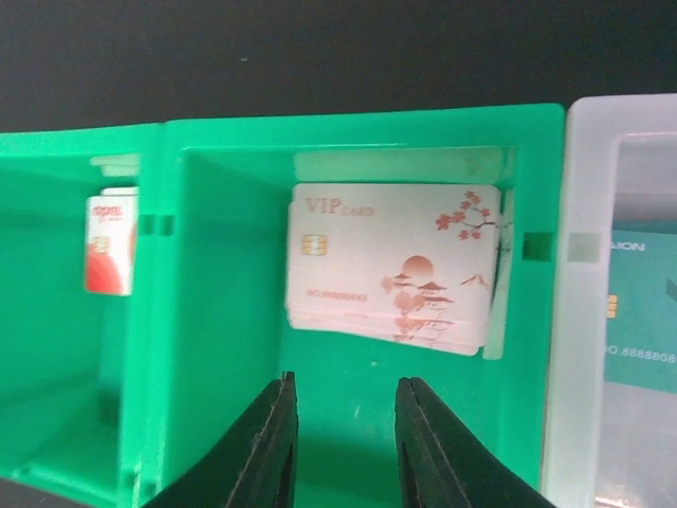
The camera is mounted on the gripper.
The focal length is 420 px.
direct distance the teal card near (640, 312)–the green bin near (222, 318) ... 0.149 m
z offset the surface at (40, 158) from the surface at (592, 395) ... 0.071 m
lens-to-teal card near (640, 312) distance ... 0.141 m
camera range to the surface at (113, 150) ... 0.146 m
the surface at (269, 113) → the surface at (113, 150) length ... 0.088 m
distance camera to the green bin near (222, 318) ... 0.159 m
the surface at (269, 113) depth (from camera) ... 0.213 m
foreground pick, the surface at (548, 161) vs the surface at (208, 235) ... The surface at (548, 161)
